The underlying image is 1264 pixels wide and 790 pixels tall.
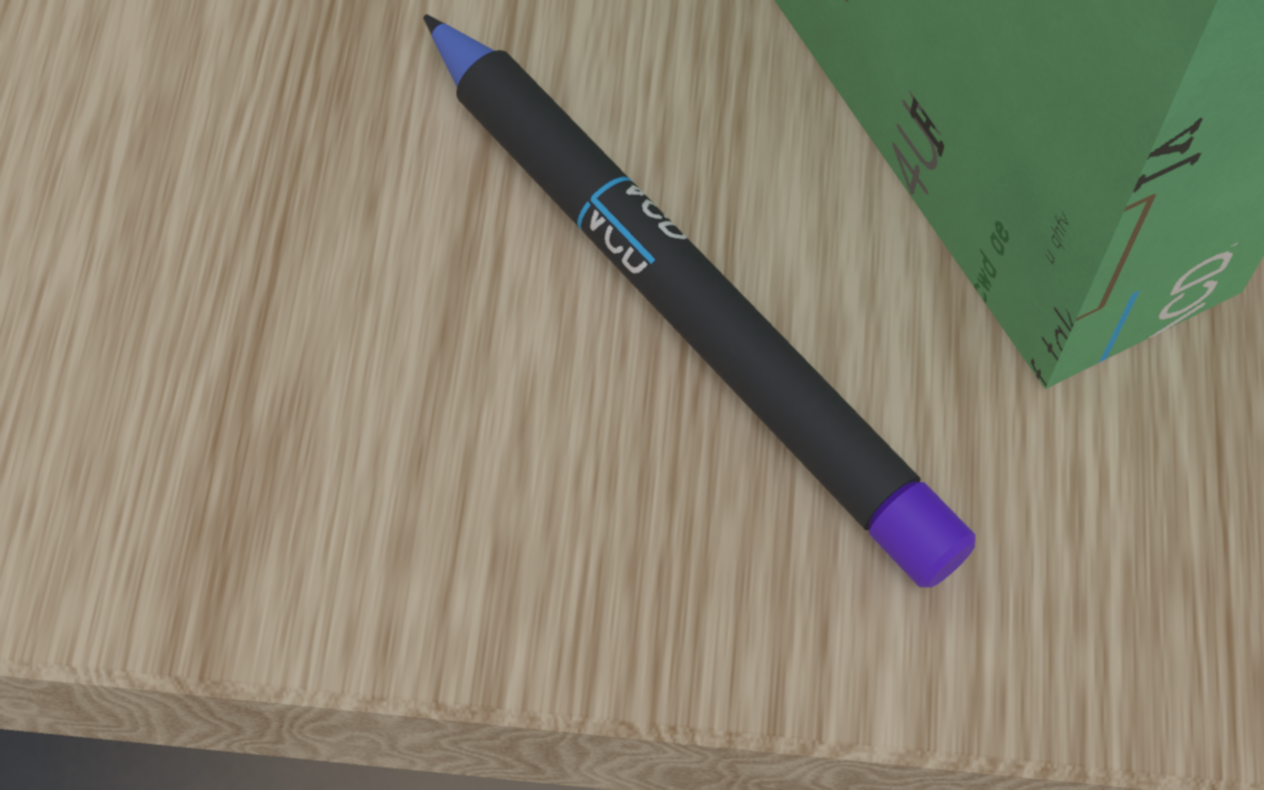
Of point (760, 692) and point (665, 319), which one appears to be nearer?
point (760, 692)

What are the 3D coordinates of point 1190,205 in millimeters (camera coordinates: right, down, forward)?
(71, -24, 253)

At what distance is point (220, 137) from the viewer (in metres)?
0.304

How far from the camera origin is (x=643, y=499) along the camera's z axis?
278mm

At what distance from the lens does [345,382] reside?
0.937 feet

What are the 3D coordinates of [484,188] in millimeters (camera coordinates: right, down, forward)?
(-22, -31, 301)

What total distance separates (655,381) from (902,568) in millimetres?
45

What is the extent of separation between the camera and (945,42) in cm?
26.8

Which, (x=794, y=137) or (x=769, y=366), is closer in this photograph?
(x=769, y=366)

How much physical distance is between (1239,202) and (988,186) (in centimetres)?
3.4

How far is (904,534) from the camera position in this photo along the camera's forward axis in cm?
26.6

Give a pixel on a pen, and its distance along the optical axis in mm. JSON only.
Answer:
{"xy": [709, 312], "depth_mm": 280}

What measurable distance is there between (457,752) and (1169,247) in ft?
0.391

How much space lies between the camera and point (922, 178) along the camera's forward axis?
0.963 ft

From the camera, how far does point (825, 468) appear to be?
272 millimetres

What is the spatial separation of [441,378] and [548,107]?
1.74 inches

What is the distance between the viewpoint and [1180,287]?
27.8 centimetres

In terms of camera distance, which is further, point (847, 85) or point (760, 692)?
point (847, 85)
